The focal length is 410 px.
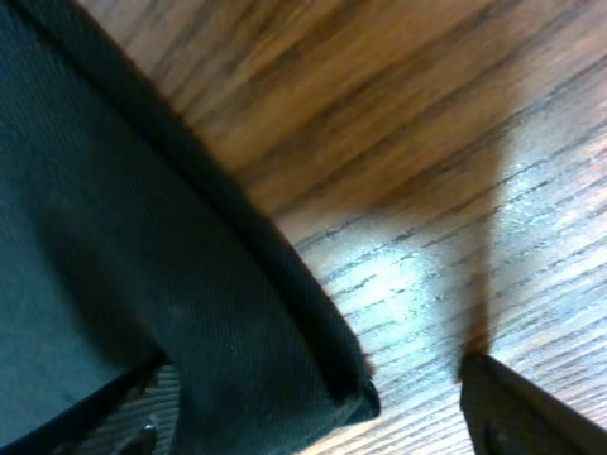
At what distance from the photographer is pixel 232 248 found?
78 mm

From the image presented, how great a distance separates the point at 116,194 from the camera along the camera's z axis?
73 mm

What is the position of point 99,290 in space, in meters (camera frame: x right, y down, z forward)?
(-0.041, 0.013, 0.083)

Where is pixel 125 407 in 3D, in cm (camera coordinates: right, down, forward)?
(-3.1, 3.1, 7.2)

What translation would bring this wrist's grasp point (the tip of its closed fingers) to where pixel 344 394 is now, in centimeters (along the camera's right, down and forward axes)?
(0.6, 0.5, 0.0)

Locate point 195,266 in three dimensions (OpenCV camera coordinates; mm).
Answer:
(-21, 7, 80)

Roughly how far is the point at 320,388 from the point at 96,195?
0.203ft

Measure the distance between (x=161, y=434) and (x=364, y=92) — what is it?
80mm

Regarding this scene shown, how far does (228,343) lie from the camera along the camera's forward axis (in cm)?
9.0

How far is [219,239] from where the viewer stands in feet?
0.25

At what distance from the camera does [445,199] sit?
7.0 cm

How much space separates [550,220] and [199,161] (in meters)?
0.06

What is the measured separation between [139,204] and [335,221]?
3.5 cm

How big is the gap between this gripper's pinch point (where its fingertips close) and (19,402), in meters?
0.08

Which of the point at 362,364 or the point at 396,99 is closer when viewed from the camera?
the point at 396,99

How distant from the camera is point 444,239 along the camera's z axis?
2.97 inches

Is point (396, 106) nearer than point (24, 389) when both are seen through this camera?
Yes

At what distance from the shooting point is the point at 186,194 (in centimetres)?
7.2

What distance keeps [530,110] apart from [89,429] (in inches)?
3.25

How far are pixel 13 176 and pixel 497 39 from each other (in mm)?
81

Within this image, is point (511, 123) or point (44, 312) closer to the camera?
point (511, 123)

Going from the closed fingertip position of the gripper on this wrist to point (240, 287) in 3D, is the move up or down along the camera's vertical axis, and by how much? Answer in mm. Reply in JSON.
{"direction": "up", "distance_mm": 22}

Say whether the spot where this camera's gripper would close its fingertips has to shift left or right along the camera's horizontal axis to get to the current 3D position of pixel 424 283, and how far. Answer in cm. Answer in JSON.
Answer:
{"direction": "right", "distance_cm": 2.1}

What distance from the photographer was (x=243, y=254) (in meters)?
0.08

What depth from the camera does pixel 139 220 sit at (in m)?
0.08
